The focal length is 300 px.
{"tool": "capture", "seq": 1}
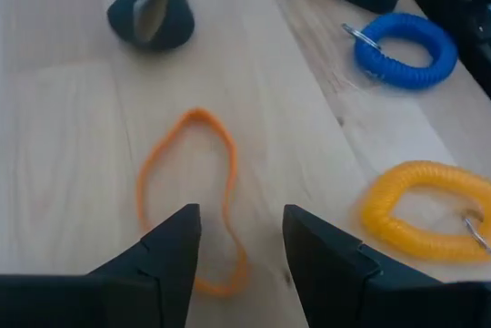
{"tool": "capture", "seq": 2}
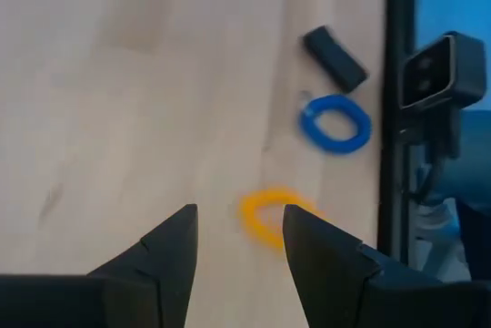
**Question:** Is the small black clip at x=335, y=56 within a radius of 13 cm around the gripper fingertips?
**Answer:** No.

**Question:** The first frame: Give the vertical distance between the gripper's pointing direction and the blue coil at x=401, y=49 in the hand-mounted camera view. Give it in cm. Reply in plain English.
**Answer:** Target offset 6.1 cm up.

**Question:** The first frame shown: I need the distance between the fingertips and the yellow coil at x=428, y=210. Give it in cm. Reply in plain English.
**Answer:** Roughly 8.2 cm.

